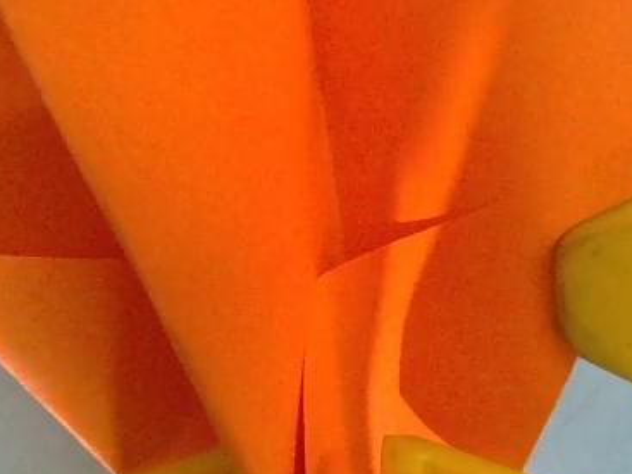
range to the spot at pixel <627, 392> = 19.1 cm.
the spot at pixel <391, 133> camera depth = 9.5 cm.
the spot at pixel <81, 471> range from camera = 9.3 cm.
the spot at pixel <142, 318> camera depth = 8.7 cm.
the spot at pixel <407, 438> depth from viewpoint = 8.8 cm.
